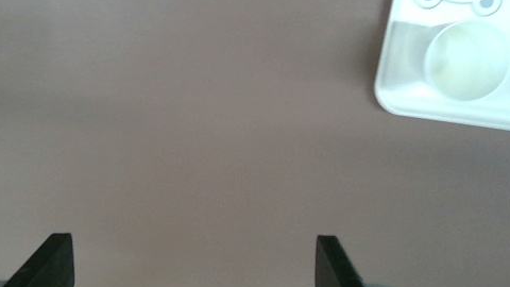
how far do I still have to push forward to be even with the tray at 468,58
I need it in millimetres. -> Approximately 284 millimetres
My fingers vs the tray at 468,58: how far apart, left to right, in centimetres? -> 27.6 centimetres right
